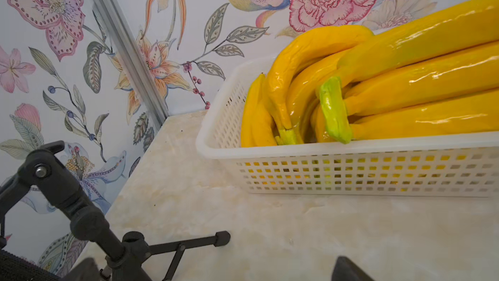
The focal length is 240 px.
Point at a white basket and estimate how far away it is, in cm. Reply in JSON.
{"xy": [475, 164], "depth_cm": 20.2}
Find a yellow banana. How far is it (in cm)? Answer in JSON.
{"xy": [473, 27], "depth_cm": 18.8}
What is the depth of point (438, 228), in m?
0.23
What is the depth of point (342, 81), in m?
0.20
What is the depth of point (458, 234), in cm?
22.6
